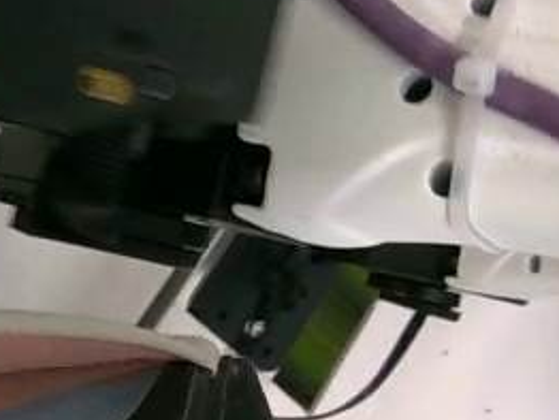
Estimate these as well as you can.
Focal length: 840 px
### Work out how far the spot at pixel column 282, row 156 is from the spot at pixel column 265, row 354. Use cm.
That's roughly 31.4 cm.

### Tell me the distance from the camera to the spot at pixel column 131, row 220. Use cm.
Around 19.7 cm.

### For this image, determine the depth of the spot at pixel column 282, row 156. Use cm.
Close to 17.6 cm.

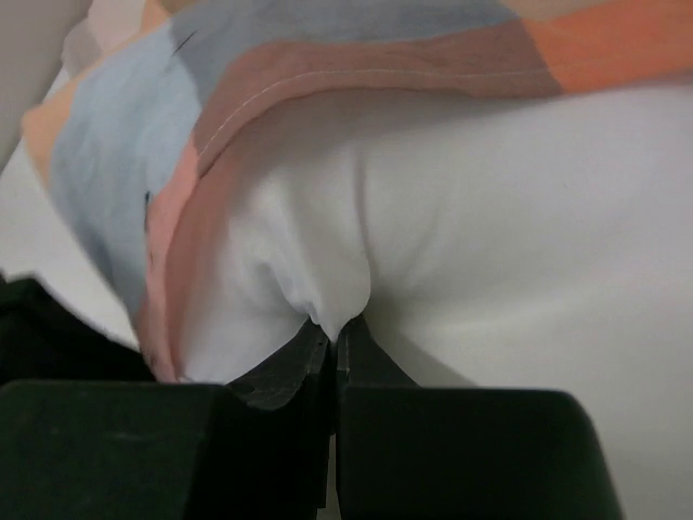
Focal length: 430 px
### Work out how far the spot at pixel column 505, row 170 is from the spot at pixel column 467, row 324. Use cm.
That's roughly 6.3 cm.

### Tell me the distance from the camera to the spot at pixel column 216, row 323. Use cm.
Around 15.0 cm.

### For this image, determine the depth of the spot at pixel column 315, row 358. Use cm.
Close to 9.4 cm.

